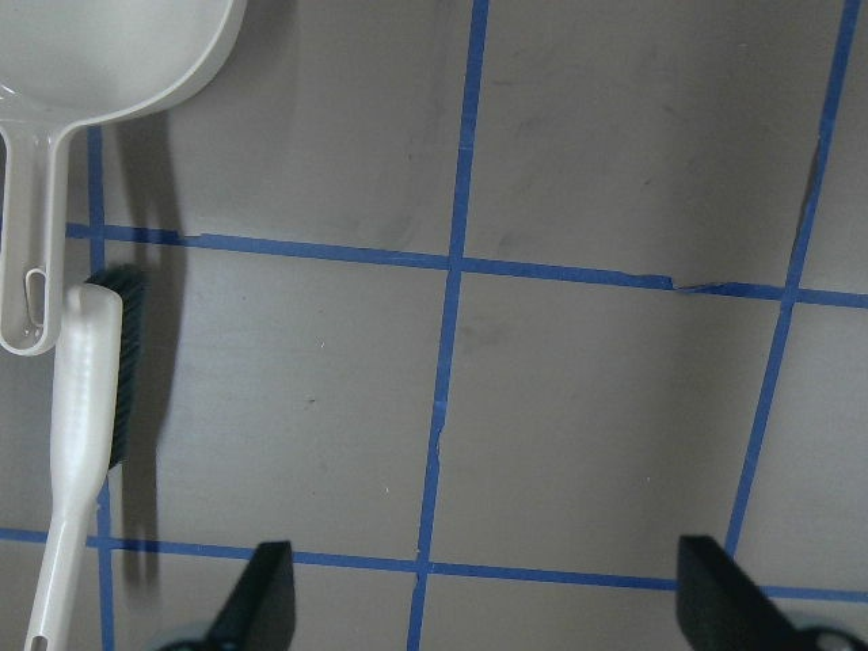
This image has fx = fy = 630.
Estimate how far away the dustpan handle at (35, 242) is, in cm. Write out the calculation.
True span ~ 12.8 cm
Edges: (35, 125), (35, 354)
Span in pixels = 354 - 125 = 229 px
Distance = focal length * true span / span in pixels = 630 * 12.8 / 229 = 35.2 cm
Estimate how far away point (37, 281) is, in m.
0.35
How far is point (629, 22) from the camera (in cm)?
40.0
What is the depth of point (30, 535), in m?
0.48
